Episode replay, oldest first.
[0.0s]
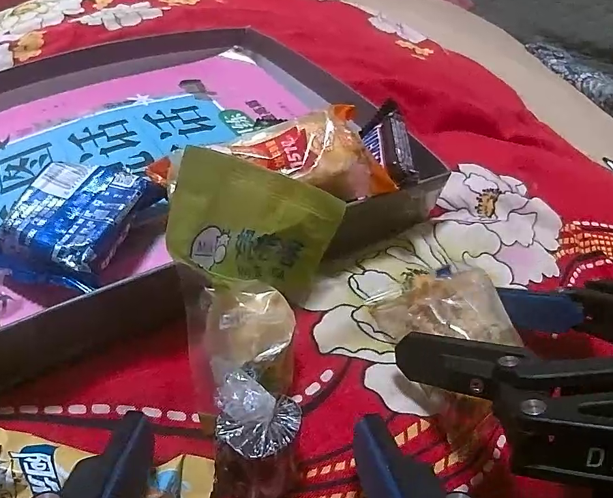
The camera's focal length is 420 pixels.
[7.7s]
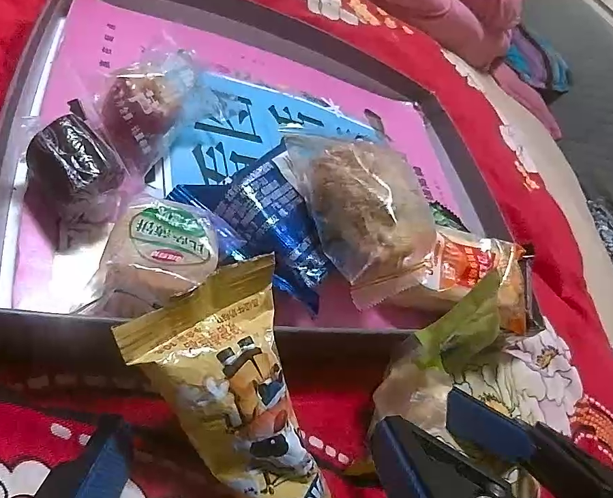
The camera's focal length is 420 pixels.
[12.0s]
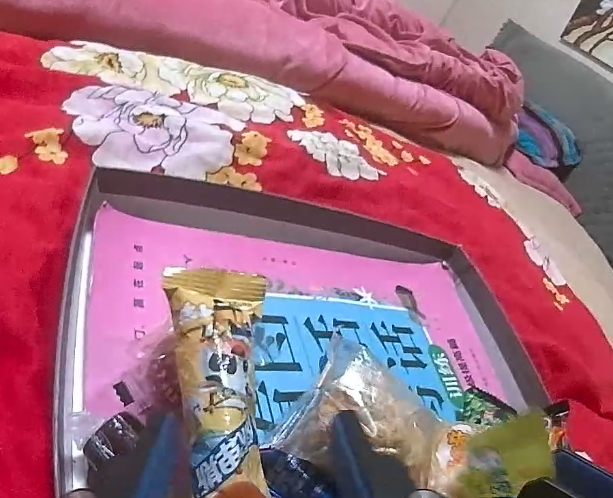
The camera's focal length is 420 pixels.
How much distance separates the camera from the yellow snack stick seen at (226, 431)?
11 cm
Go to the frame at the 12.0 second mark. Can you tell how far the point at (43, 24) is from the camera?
40 cm
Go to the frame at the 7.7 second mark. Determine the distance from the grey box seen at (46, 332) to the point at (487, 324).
17 cm
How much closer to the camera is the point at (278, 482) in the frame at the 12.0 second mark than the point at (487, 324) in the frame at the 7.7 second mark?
3 cm
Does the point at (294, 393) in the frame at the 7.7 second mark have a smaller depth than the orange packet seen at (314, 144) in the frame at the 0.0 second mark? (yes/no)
yes
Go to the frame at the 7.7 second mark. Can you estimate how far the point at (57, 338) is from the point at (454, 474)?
10 cm
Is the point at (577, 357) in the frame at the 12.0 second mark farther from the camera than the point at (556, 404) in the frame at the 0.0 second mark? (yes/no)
yes
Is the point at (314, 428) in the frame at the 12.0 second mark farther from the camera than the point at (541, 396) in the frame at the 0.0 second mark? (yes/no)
yes
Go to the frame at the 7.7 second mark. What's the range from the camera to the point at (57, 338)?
9 cm
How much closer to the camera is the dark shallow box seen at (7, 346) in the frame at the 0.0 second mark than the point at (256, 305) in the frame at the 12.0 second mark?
5 cm
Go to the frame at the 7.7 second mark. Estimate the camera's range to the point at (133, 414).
11 cm
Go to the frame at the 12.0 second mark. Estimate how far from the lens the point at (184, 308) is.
14 cm
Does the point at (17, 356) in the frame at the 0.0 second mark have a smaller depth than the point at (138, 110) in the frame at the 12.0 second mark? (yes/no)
yes
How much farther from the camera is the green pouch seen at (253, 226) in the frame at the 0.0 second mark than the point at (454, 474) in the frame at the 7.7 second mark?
6 cm
